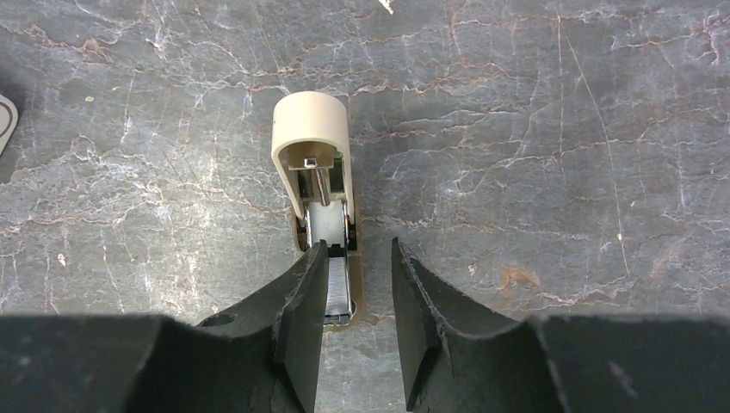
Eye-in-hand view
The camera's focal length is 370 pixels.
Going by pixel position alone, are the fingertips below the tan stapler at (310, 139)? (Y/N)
Y
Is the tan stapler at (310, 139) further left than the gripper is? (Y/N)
Y
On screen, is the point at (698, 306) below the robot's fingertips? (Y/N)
Y
